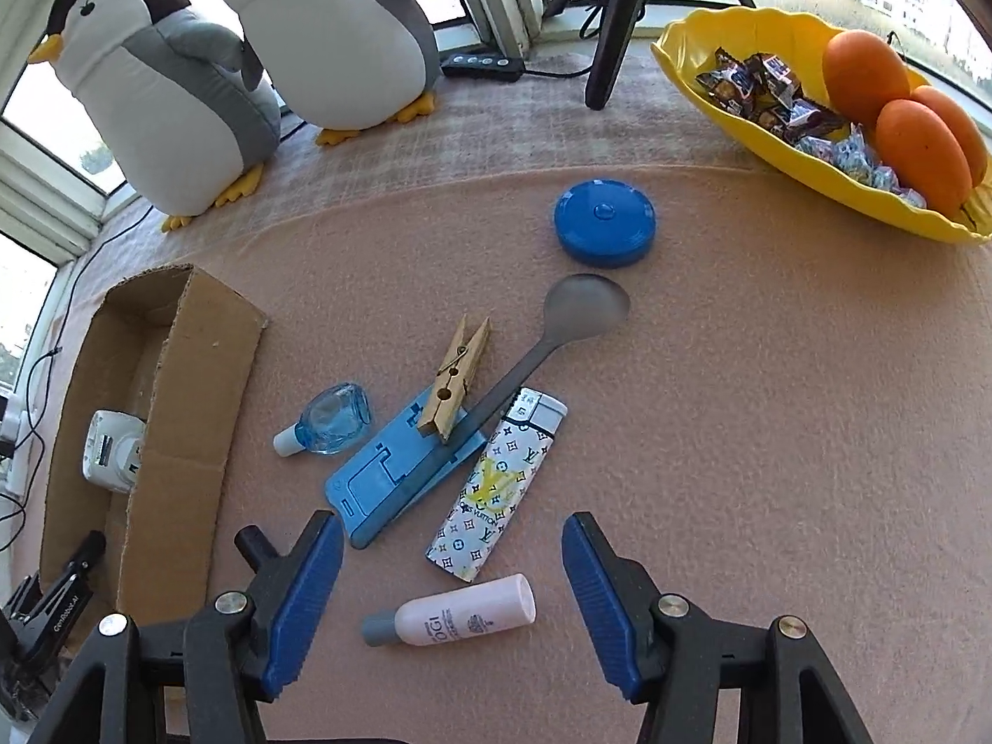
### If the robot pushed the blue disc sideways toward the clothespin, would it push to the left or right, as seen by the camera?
left

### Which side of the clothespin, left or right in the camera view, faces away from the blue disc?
left

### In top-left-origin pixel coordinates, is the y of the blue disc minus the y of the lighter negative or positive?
negative

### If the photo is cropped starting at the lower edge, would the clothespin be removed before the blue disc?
yes

